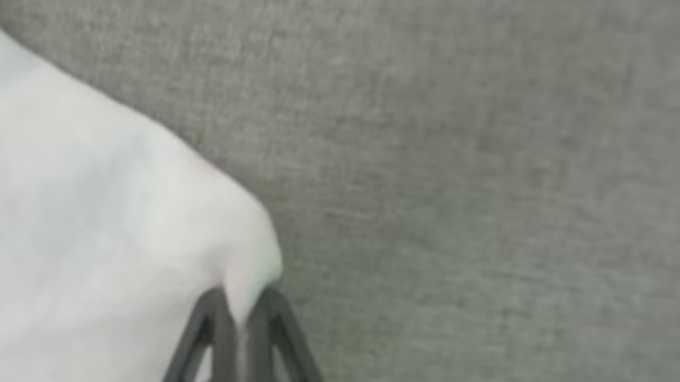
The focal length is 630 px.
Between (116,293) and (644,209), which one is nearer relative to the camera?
(116,293)

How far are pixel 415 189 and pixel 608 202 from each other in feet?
0.118

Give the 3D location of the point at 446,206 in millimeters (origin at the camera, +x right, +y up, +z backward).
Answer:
(19, -3, -117)

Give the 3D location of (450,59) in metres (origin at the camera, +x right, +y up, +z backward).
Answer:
(0.019, 0.023, -0.119)

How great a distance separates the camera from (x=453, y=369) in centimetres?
11.6

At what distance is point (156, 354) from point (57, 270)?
0.86 inches

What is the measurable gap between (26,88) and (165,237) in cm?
3.4

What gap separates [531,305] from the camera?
120 mm

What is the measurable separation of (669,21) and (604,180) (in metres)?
0.031

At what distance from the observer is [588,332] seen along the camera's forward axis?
0.398 ft

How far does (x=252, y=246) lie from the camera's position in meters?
0.101

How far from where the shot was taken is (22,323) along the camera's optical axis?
0.096m

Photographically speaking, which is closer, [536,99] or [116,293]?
[116,293]

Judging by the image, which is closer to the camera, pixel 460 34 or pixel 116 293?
pixel 116 293

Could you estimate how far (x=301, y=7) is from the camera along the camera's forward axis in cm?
11.3

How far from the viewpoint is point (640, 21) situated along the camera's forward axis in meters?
0.127

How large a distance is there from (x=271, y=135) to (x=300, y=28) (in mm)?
19

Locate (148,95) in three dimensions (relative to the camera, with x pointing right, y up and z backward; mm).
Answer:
(-33, 17, -107)

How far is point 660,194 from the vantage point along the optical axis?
126 mm

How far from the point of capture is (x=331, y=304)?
0.112 m

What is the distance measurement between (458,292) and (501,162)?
25mm
